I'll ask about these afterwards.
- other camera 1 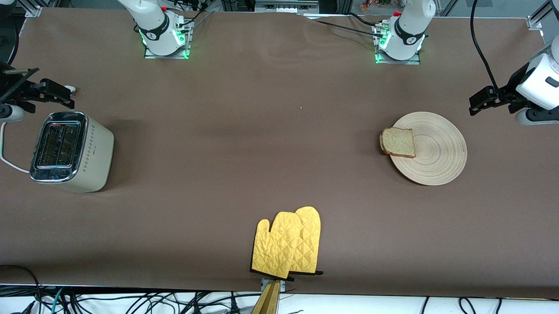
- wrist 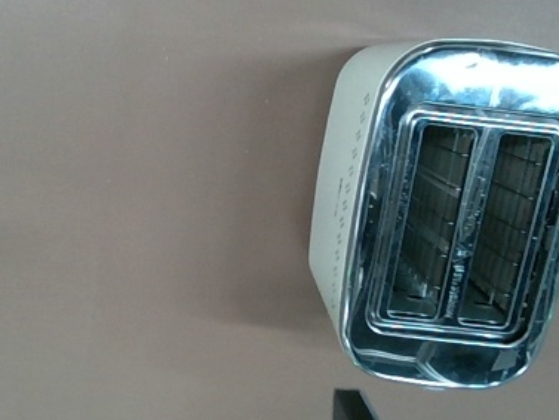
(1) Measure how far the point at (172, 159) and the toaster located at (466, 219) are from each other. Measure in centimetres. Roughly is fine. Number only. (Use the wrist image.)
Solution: 28
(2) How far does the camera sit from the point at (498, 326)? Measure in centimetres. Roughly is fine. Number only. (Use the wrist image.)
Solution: 44
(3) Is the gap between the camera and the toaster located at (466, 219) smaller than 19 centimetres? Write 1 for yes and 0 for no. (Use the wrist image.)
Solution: 0
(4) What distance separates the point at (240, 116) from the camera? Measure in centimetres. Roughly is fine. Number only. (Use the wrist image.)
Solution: 56
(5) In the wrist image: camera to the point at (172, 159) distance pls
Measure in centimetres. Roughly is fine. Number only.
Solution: 57
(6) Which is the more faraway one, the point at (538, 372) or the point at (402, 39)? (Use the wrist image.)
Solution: point at (538, 372)
